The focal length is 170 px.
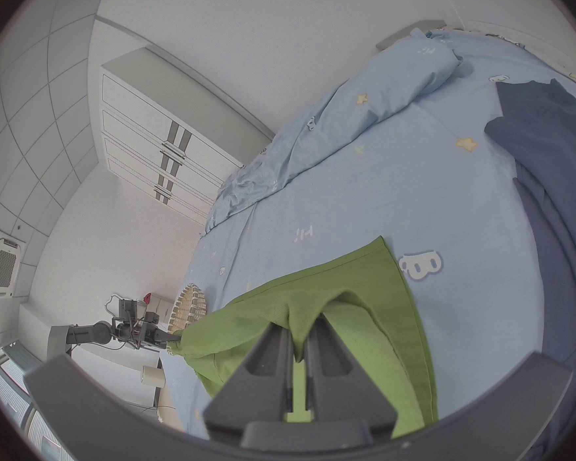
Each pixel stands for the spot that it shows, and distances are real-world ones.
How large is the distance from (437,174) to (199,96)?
1692 mm

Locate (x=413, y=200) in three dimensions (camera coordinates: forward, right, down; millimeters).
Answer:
(206, 178, -41)

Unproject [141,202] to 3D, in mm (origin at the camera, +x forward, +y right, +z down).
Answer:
(2068, -2205, -395)

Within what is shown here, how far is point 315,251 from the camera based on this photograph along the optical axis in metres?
0.31

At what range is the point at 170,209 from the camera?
230.1 centimetres

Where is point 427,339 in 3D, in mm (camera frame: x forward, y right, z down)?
(124, 141, 113)

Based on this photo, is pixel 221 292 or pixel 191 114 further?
pixel 191 114

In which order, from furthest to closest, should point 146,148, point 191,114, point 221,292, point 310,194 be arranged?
point 146,148, point 191,114, point 221,292, point 310,194

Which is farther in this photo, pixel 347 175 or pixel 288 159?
pixel 288 159

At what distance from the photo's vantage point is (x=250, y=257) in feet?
1.61

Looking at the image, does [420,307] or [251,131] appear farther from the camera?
[251,131]

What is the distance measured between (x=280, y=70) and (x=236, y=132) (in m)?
0.62

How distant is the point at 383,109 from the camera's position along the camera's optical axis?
1.008 feet

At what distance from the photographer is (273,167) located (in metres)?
0.58

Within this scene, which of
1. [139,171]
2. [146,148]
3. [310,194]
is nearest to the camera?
[310,194]

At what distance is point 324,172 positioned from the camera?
0.41 m

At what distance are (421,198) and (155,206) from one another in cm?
298.3

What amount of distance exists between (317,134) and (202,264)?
87.4 cm

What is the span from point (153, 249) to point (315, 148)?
3015 mm

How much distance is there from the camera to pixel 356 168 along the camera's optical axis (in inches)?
12.93

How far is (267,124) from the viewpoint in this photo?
1438 millimetres

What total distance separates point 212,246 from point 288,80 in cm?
131.8

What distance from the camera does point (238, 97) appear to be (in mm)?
1226
